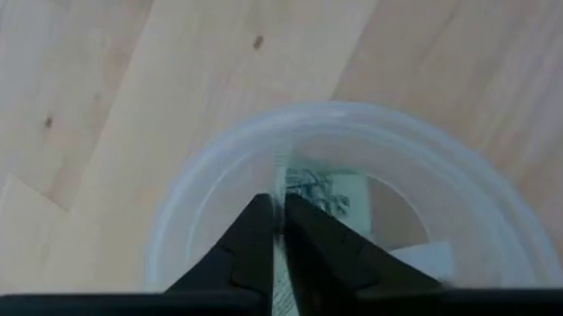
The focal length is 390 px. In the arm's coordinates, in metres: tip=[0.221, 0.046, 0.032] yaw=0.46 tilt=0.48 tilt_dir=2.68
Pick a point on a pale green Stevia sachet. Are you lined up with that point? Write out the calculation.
Pale green Stevia sachet: pixel (330, 196)
Where the gripper would land: (298, 190)
Offset right in the picture ≈ 0.012 m
Offset up in the picture ≈ -0.001 m
Picture right, in the arm's axes = (cos(yaw), sin(yaw)) = (cos(0.46), sin(0.46)) = (0.896, 0.444)
Picture up, in the arm's axes = (-sin(yaw), cos(yaw)) = (-0.444, 0.896)
Move = offset right × picture right + offset up × picture up = 0.012 × (0.896, 0.444) + (-0.001) × (-0.444, 0.896) = (0.011, 0.004) m
Target = tip + move = (0.221, 0.046) + (0.011, 0.004) = (0.232, 0.050) m
Length of the move = √(0.011² + 0.004²) = 0.012 m
Lined up (within 0.02 m)? 0.012 < 0.02, so yes
